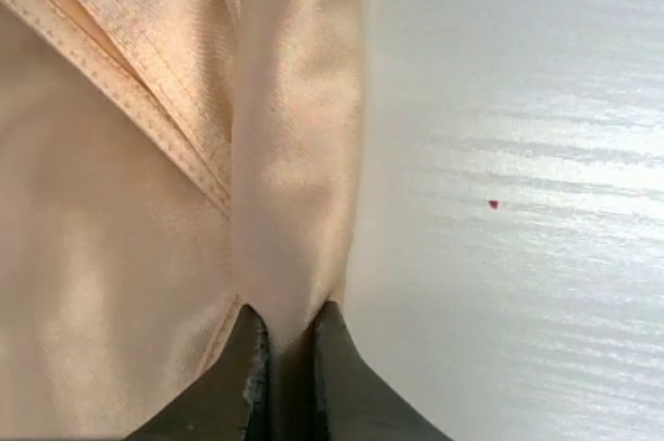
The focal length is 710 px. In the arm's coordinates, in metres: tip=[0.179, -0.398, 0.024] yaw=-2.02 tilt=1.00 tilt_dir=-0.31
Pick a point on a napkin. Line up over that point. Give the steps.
Napkin: pixel (298, 122)
Where the gripper would land: (291, 320)
Gap right in the picture ≈ 0.002 m
Gap up in the picture ≈ 0.043 m
Picture right, in the arm's axes = (cos(yaw), sin(yaw)) = (cos(-2.02), sin(-2.02)) = (-0.434, -0.901)
Picture up, in the arm's axes = (-sin(yaw), cos(yaw)) = (0.901, -0.434)
Move = gap right * picture right + gap up * picture up = 0.002 * (-0.434, -0.901) + 0.043 * (0.901, -0.434) = (0.038, -0.020) m
Goal = tip + move = (0.179, -0.398) + (0.038, -0.020) = (0.217, -0.418) m
Length of the move = sqrt(0.038^2 + (-0.020)^2) = 0.043 m
Lined up to begin with (within 0.02 m)? 0.043 >= 0.02, so no
